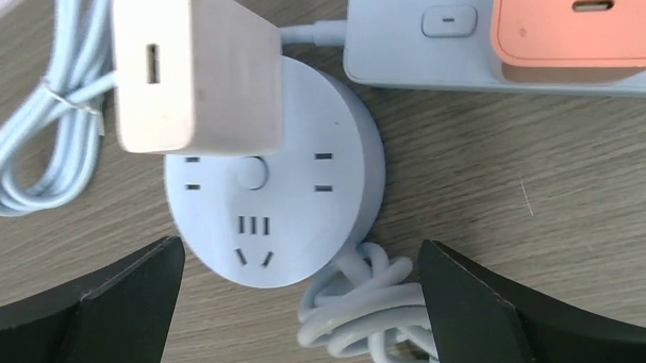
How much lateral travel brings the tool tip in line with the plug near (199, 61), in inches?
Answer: 1.1 inches left, more or less.
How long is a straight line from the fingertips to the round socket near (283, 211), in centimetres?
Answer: Looks like 2.8 centimetres.
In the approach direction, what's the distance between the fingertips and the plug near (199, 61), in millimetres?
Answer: Roughly 24 millimetres.
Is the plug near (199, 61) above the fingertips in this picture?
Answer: Yes.
